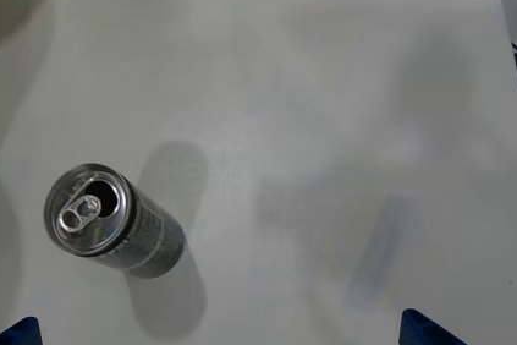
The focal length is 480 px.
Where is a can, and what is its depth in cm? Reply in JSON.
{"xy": [111, 219], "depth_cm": 26.4}
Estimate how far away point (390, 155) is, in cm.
34.7
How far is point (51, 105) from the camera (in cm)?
42.1
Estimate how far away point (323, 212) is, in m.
0.34
